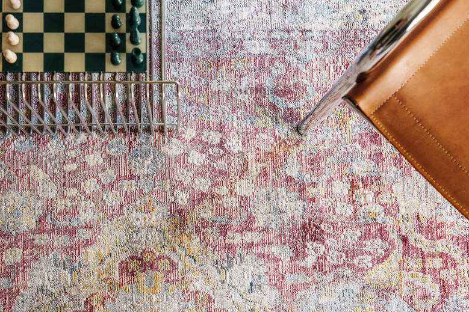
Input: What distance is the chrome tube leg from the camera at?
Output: Roughly 1.12m.
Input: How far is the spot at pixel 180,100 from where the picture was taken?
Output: That's 1.24m.
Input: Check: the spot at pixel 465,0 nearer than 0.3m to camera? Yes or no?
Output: No.
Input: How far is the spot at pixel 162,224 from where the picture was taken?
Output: It's about 1.23m away.
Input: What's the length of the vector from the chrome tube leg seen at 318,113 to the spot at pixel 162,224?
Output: Approximately 0.43m.
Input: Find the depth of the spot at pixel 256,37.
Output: It's roughly 1.24m from the lens.
